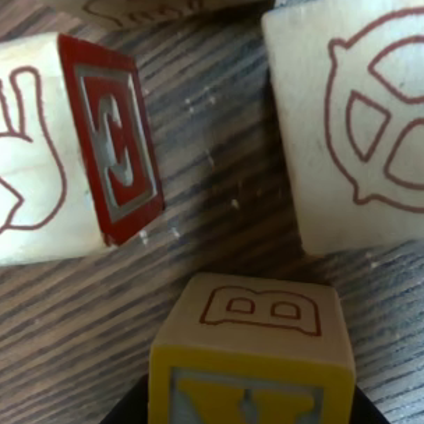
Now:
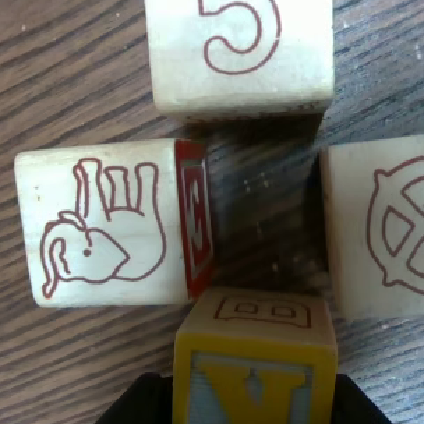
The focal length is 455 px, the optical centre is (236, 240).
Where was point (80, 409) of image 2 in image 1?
[34, 389]
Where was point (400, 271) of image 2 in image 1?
[376, 181]
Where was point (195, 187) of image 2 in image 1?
[114, 106]
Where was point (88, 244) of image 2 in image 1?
out of view
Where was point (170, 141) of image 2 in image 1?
[52, 35]
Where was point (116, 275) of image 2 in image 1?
[11, 224]
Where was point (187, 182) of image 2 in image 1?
[92, 95]
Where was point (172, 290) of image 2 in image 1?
[83, 237]
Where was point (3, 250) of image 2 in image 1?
out of view
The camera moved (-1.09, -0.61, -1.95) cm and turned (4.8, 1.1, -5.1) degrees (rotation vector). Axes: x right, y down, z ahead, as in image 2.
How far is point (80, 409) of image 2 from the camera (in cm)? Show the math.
Match in image 1: (34, 389)
Lens distortion: small
With the camera's turn undone = (34, 389) rotated by (-4.8, -1.1, 5.1) degrees = (2, 414)
Parallax in x = 2 − 80 = -78 px
Pixels from centre = 2 − 236 = -234 px
Depth = (focal length × move right − pixels from centre × move ahead) / parallax = (455 × (-1.09) − (-234) × (-1.95)) / (-78) = (-495.95 − 456.3) / (-78) = -952.25 / (-78) = 12.2 cm
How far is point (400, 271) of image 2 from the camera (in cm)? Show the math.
Match in image 1: (376, 181)
Lens distortion: small
With the camera's turn undone = (376, 181) rotated by (-4.8, -1.1, 5.1) degrees = (369, 232)
Parallax in y = 232 − 271 = -39 px
Pixels from centre = 232 − 240 = -8 px
Depth = (focal length × move down − pixels from centre × move ahead) / parallax = (455 × (-0.61) − (-8) × (-1.95)) / (-39) = (-277.55 − 15.6) / (-39) = -293.15 / (-39) = 7.5 cm
